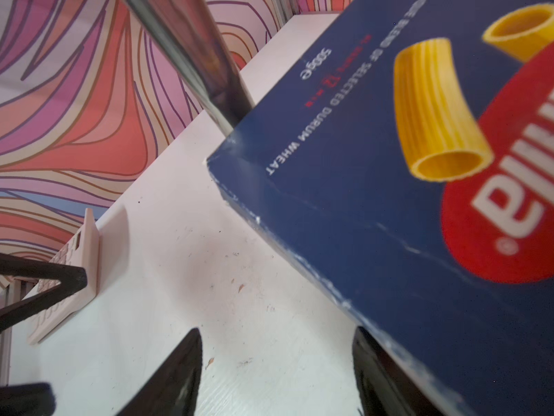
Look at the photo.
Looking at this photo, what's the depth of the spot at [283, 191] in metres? ~0.087 metres
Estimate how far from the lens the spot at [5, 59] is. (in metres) ~0.305 metres
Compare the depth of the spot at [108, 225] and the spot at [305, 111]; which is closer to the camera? the spot at [305, 111]
